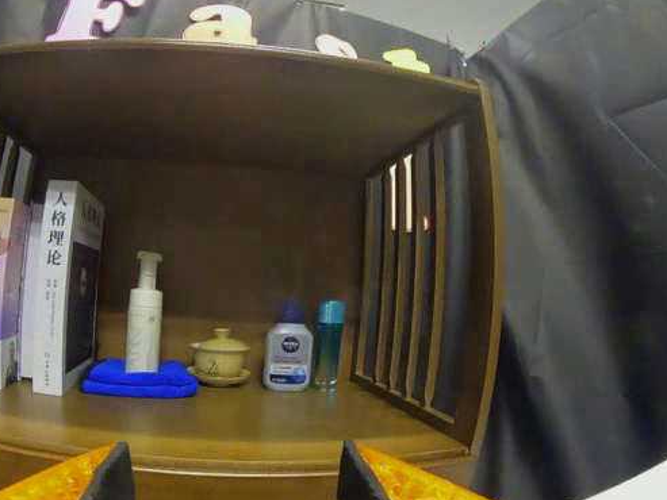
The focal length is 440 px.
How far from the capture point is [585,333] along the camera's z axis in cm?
86.4

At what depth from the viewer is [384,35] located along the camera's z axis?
160.5cm

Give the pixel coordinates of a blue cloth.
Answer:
(140, 380)

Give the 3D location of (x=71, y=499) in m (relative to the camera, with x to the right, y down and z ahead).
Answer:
(-0.068, 0.078, 0.086)

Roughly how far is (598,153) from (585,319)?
0.47m

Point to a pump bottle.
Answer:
[145, 314]

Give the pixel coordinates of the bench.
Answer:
[184, 427]

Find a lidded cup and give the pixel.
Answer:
(222, 358)

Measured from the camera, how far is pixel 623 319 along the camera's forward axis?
0.81 metres

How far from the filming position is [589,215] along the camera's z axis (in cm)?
94.7

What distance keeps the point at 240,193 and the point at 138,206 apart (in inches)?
5.57

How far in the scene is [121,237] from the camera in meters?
0.53

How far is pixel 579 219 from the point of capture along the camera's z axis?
971 mm

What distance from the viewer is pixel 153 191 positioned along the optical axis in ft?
1.84

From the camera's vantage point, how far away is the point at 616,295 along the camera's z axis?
2.745 feet

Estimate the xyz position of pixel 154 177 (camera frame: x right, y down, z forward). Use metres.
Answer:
(-0.240, -0.117, 0.566)
